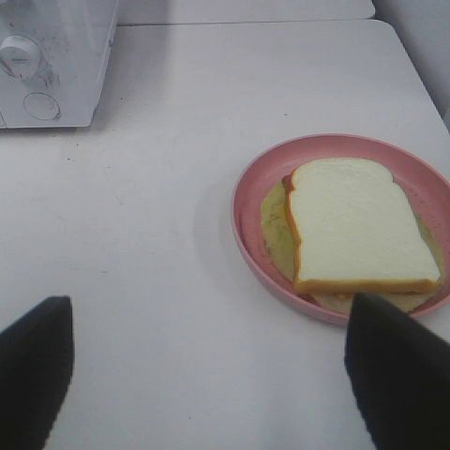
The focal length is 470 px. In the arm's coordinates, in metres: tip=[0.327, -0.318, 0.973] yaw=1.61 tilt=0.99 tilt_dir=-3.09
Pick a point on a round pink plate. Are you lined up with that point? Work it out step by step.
Round pink plate: at (252, 197)
Where the gripper would land if lowered straight down: below the picture
Error right in the picture ≈ 0.045 m
Error up in the picture ≈ 0.225 m
Picture right, in the arm's axes = (cos(yaw), sin(yaw)) = (cos(1.61), sin(1.61)) = (-0.039, 0.999)
Picture up, in the arm's axes = (-sin(yaw), cos(yaw)) = (-0.999, -0.039)
Move = error right × picture right + error up × picture up = 0.045 × (-0.039, 0.999) + 0.225 × (-0.999, -0.039) = (-0.227, 0.036) m
New position = tip + move = (0.327, -0.318) + (-0.227, 0.036) = (0.100, -0.282) m
Length of the move = √((-0.227)² + 0.036²) = 0.230 m
Lined up (within 0.02 m)? 0.230 ≥ 0.02, so no
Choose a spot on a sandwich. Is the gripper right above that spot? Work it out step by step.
Sandwich: at (359, 228)
Where the gripper would land if lowered straight down: below the picture
Error right in the picture ≈ 0.124 m
Error up in the picture ≈ 0.162 m
Picture right, in the arm's axes = (cos(yaw), sin(yaw)) = (cos(1.61), sin(1.61)) = (-0.039, 0.999)
Picture up, in the arm's axes = (-sin(yaw), cos(yaw)) = (-0.999, -0.039)
Move = error right × picture right + error up × picture up = 0.124 × (-0.039, 0.999) + 0.162 × (-0.999, -0.039) = (-0.167, 0.118) m
New position = tip + move = (0.327, -0.318) + (-0.167, 0.118) = (0.160, -0.200) m
Length of the move = √((-0.167)² + 0.118²) = 0.204 m
Lined up (within 0.02 m)? 0.204 ≥ 0.02, so no
